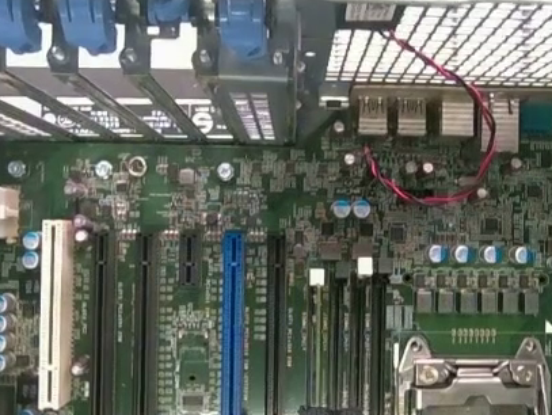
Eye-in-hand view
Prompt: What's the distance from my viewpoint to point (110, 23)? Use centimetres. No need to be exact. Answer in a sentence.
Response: The z-distance from the camera to point (110, 23) is 15 cm.

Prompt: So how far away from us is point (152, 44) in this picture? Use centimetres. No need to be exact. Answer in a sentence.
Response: The range from the camera to point (152, 44) is 16 cm.

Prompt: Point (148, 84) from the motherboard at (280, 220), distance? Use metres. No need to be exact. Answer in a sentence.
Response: Measured in 3D, the distance from point (148, 84) to the motherboard at (280, 220) is 0.11 m.

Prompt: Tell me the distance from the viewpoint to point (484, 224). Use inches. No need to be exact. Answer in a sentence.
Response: The distance between the lens and point (484, 224) is 10 in.

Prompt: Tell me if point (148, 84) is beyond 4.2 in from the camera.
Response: yes

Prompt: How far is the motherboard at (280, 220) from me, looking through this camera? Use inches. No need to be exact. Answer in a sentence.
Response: The estimated depth of the motherboard at (280, 220) from the camera is 10 in.

